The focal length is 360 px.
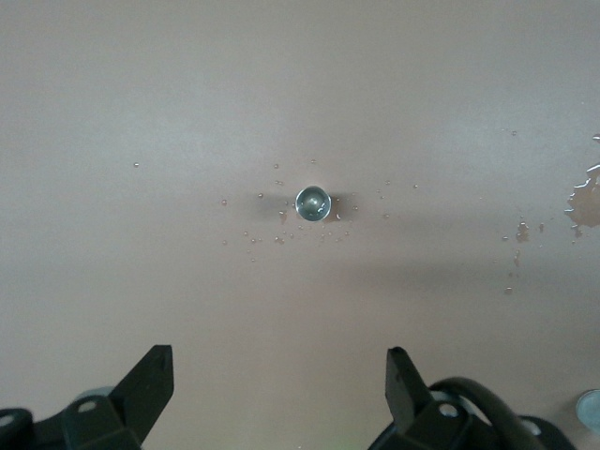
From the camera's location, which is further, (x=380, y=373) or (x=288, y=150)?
(x=380, y=373)

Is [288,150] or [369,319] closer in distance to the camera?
[288,150]

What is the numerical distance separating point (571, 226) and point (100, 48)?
83.4cm

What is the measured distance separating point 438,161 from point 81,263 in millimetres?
640

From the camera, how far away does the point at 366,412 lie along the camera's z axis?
666 millimetres

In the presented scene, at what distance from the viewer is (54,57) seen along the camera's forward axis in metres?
0.586

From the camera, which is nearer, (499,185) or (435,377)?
(499,185)

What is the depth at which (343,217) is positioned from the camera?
61.5 centimetres

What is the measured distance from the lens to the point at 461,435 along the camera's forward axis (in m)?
0.093

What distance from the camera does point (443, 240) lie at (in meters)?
0.618

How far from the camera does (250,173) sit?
607 mm

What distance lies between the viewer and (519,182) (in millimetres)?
601

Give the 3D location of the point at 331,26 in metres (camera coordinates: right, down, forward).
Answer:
(0.045, -0.320, 0.571)

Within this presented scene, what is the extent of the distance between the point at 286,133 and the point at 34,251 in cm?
48.9

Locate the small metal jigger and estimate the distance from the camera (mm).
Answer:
[312,202], 533 mm

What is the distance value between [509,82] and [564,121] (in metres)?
0.112

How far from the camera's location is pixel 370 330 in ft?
2.111

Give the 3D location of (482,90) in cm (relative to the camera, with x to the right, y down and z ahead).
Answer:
(28.9, -22.3, 58.0)
